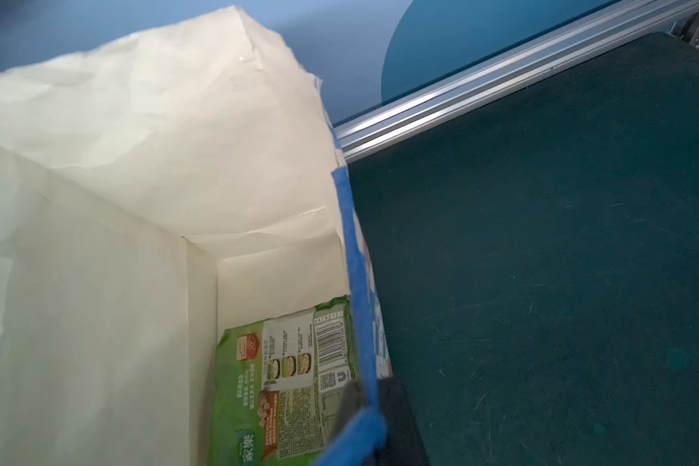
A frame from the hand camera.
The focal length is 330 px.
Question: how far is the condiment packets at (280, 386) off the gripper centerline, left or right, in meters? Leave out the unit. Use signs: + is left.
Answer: 0.065

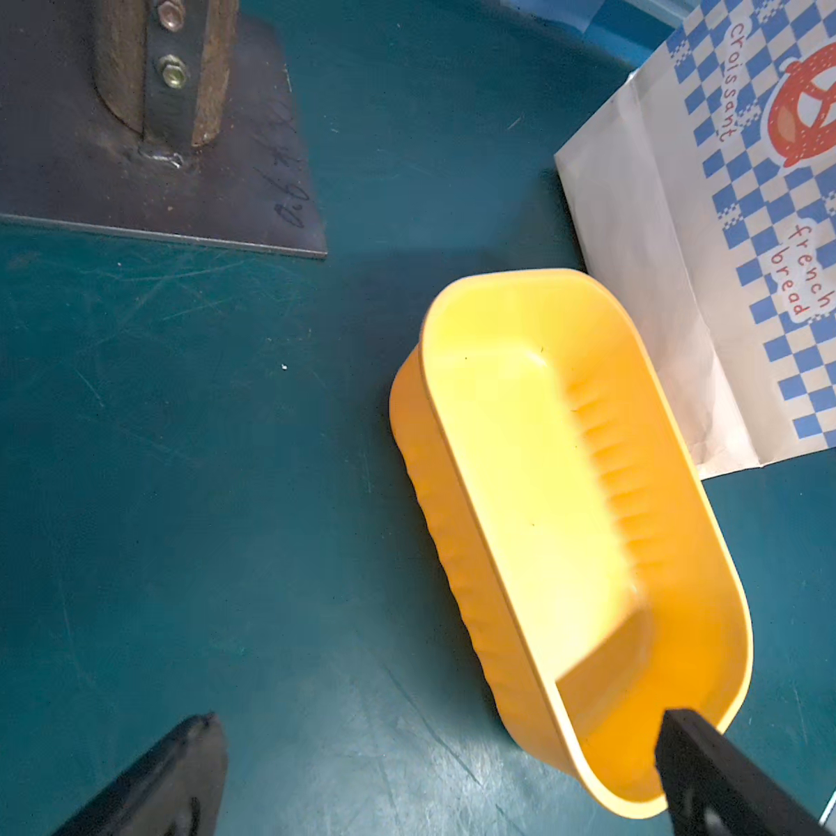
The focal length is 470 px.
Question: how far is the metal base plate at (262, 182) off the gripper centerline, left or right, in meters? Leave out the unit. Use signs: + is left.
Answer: 0.096

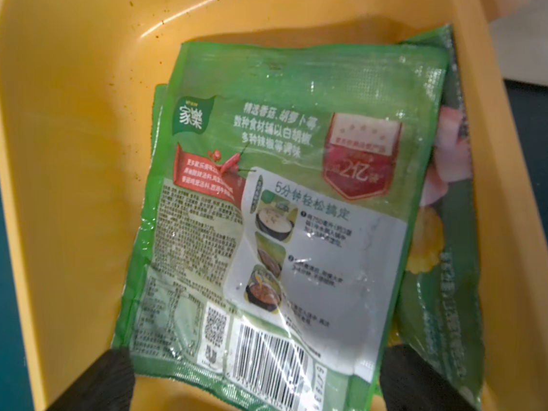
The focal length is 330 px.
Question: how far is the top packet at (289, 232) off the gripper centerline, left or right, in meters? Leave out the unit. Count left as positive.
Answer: -0.014

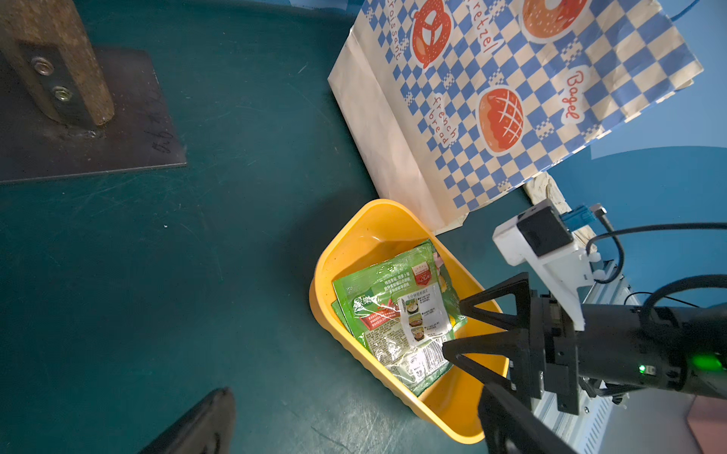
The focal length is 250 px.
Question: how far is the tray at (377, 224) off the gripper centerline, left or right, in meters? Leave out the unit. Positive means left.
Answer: -0.023

